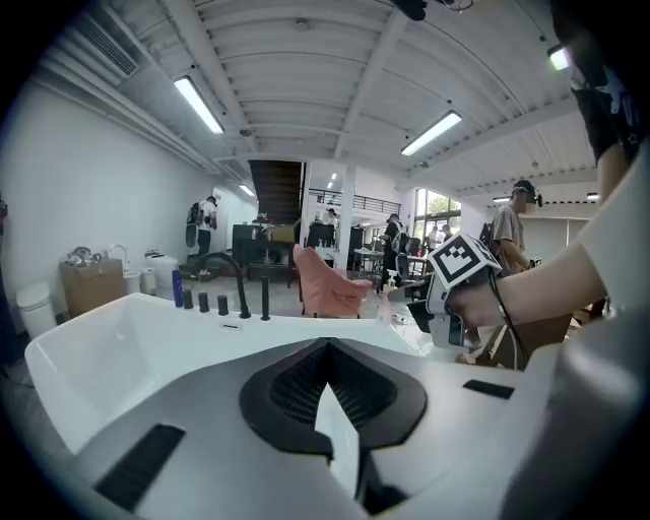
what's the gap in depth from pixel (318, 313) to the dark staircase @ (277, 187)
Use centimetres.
248 cm
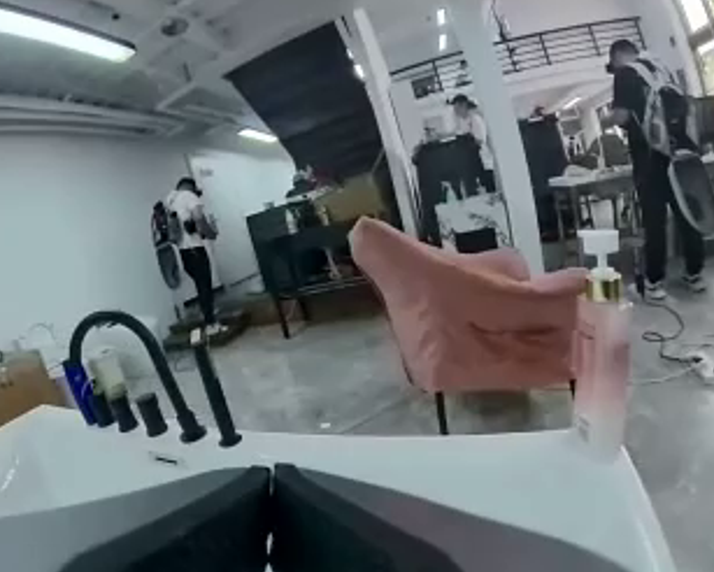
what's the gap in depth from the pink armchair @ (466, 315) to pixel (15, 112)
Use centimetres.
85 cm
